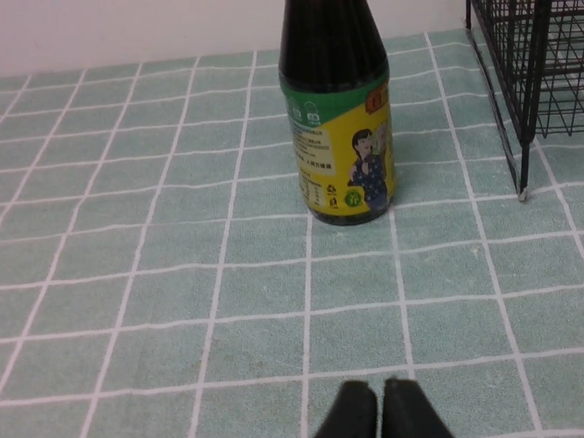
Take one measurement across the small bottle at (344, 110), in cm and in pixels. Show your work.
Real span ~ 5.2 cm
Endpoints: (288, 114), (388, 108)
Span in the image = sqrt((388 - 288)**2 + (114 - 108)**2) = 100 px
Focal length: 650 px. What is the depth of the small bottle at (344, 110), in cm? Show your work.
Distance from the camera = focal length * real span / span in the image = 650 * 5.2 / 100 = 33.8 cm
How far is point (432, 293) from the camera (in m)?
0.328
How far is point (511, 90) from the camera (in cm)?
38.4
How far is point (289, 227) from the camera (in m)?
0.376
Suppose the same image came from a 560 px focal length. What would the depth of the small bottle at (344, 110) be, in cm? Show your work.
Distance from the camera = focal length * real span / span in the image = 560 * 5.2 / 100 = 29.1 cm
